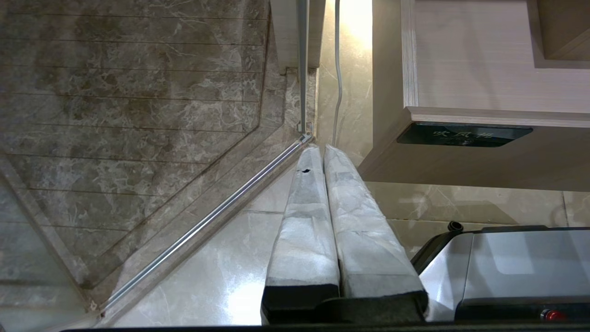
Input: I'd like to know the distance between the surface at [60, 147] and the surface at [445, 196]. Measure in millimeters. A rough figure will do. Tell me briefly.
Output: 317 millimeters or so.
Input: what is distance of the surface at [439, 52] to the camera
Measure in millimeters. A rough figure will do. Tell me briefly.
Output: Around 156 millimeters.
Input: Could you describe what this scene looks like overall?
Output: It looks like a bathroom, with a brown marble-look shower area on the left bordered by a metal rail. A light wood-look cabinet is at the upper right, above pale glossy tiles. Two long fingers wrapped in whitish material reach in from the bottom, next to a silver and black device.
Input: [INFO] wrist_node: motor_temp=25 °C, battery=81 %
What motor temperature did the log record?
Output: 25 °C
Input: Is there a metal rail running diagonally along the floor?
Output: Yes, a shiny metal rail runs diagonally across the floor.
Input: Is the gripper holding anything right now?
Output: Nothing that I can see.
